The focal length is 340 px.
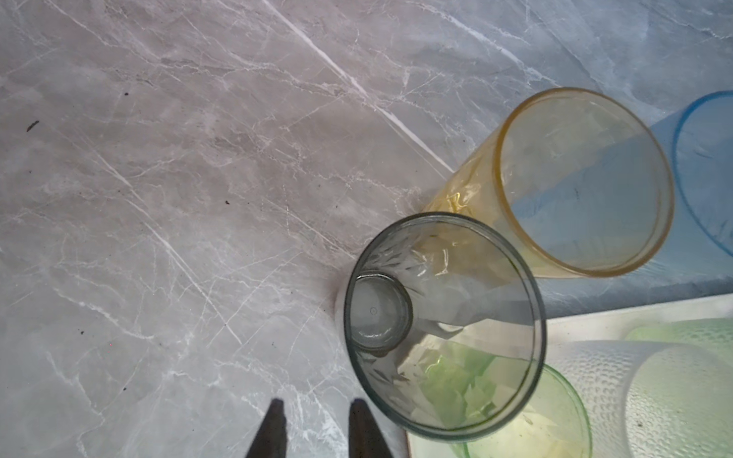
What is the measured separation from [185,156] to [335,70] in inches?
5.96

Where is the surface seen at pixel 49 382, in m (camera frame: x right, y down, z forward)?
(-0.231, 0.105, 0.218)

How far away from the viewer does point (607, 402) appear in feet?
0.659

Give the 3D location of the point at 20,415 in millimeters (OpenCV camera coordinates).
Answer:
(-246, 125, 211)

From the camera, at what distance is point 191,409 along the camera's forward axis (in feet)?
0.773

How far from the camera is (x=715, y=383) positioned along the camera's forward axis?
0.675 ft

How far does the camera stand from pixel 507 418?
14.0 centimetres

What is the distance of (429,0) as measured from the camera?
0.345 metres

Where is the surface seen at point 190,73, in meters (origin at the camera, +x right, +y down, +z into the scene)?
(-0.157, -0.129, 0.281)

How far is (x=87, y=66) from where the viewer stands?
26.3cm

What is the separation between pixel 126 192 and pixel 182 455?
0.192m

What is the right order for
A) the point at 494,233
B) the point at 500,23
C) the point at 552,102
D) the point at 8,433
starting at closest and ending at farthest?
the point at 494,233 < the point at 552,102 < the point at 8,433 < the point at 500,23

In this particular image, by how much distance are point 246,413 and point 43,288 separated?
17.9 cm

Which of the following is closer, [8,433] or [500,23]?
[8,433]

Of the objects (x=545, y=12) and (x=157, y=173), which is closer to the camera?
(x=157, y=173)

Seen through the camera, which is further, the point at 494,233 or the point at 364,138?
the point at 364,138

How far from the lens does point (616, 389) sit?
7.84 inches

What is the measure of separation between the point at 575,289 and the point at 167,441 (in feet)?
1.123

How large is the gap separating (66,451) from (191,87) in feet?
0.912

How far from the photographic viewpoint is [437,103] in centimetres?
32.5

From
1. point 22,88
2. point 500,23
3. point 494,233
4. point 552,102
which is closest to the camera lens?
point 494,233

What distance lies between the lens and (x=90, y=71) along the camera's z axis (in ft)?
0.864

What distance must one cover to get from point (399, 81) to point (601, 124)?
0.590 feet
